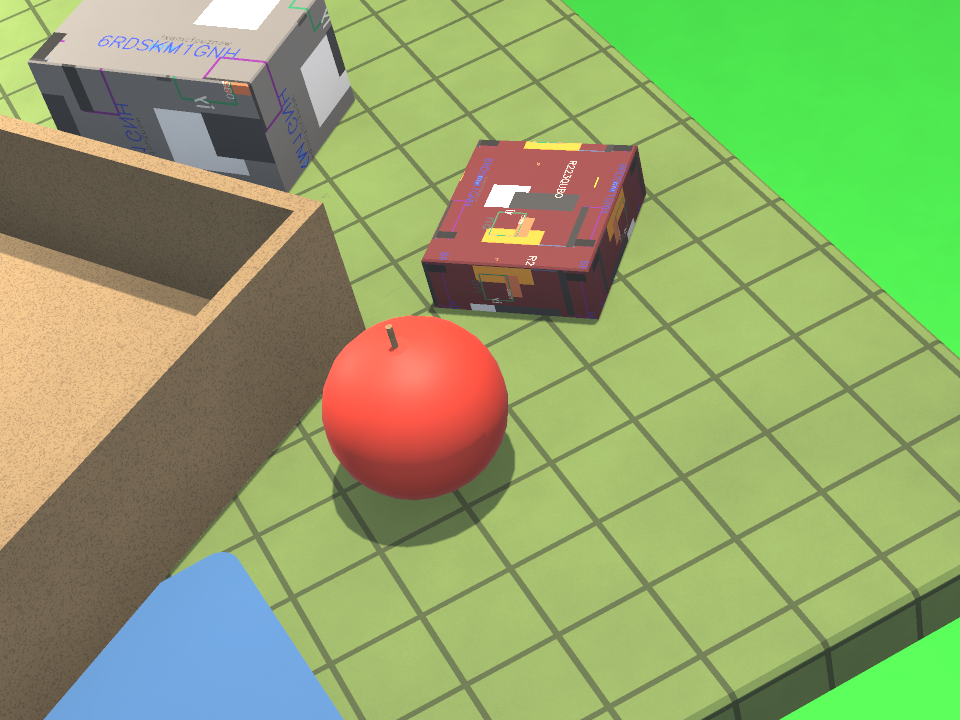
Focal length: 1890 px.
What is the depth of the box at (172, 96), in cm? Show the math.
Physical span ~ 14.7 cm
Opposite edges: (43, 96), (353, 96)
Apparent span = 353 - 43 = 310 px
Distance from the camera = focal length * physical span / apparent span = 1890 * 14.7 / 310 = 89.6 cm
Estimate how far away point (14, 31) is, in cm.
103.4
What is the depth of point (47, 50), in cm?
89.0
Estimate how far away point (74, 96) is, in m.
0.891
